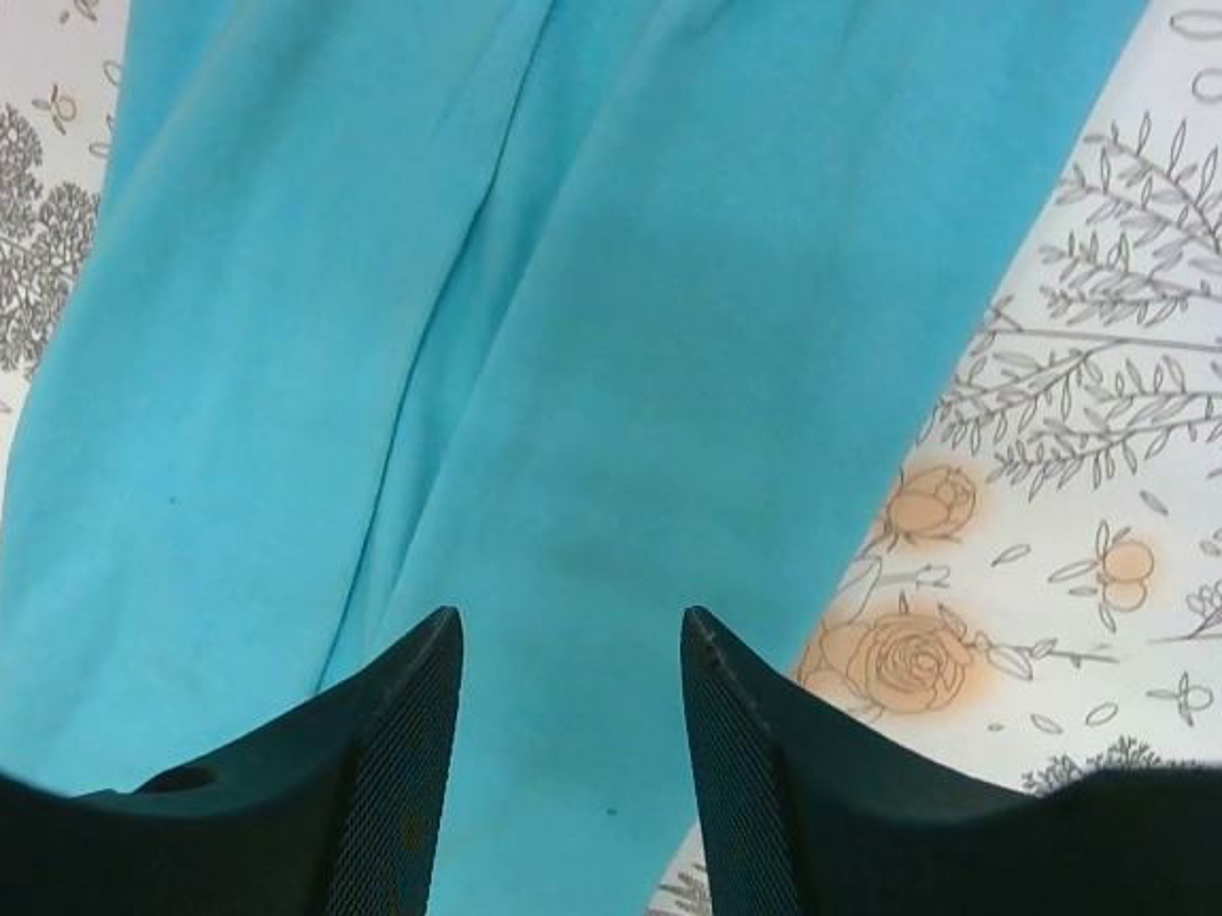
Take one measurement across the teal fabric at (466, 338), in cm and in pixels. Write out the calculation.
Physical size ~ 20.7 cm
Edge pixels: (115, 148), (851, 547)
Size in pixels = sqrt((851 - 115)**2 + (547 - 148)**2) = 837 px
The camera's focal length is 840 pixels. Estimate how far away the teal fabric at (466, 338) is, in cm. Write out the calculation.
Depth = focal length * physical size / size in pixels = 840 * 20.7 / 837 = 20.8 cm
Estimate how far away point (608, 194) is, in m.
0.19
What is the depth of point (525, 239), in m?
0.19
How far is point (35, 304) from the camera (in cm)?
22.9
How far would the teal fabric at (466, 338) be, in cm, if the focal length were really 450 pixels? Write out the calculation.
Depth = focal length * physical size / size in pixels = 450 * 20.7 / 837 = 11.1 cm
